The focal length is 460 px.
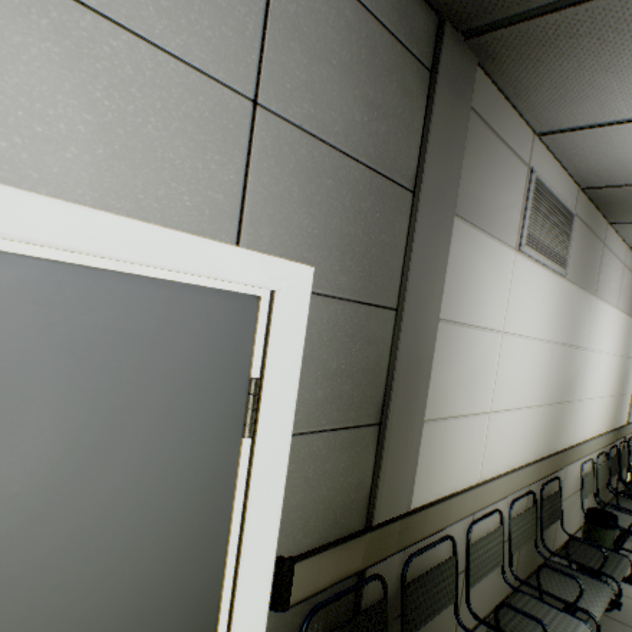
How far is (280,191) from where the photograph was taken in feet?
4.73

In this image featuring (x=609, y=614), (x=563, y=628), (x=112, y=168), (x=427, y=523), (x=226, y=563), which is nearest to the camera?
(x=112, y=168)

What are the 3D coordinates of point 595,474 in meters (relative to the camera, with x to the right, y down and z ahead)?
(3.34, 1.90, 5.05)

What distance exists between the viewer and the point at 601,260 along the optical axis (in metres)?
4.12

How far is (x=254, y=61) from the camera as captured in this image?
4.40 feet

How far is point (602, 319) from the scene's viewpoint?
442 cm

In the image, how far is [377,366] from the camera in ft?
6.09

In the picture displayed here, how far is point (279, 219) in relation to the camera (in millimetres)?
1444

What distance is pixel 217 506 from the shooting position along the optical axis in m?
1.35

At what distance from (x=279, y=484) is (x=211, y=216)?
865 mm

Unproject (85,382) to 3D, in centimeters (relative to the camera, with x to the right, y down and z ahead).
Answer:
(-51, 16, 108)

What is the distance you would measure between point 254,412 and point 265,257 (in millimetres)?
469

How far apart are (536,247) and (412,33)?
1.63 m

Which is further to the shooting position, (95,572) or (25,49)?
(95,572)

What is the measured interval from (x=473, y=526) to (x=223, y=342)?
2.23m

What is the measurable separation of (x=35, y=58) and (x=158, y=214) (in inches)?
14.1

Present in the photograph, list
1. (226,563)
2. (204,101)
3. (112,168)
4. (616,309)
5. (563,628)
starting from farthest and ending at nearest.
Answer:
1. (616,309)
2. (563,628)
3. (226,563)
4. (204,101)
5. (112,168)

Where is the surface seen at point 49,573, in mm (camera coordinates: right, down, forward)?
(-594, 585, 1055)

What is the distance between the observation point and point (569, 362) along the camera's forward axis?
3.77 m

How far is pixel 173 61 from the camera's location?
118 centimetres

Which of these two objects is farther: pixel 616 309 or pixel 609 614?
pixel 616 309

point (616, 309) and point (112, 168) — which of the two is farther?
point (616, 309)

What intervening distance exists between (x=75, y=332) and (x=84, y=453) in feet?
0.92
